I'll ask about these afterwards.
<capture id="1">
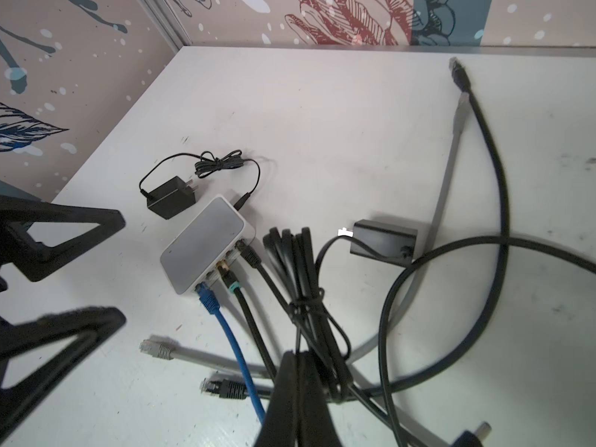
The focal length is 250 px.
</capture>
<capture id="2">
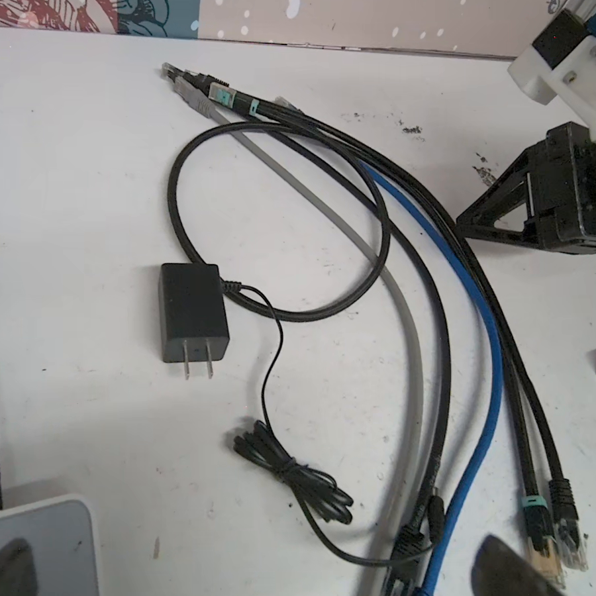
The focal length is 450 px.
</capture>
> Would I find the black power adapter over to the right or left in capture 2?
Left.
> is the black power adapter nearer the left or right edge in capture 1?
Left.
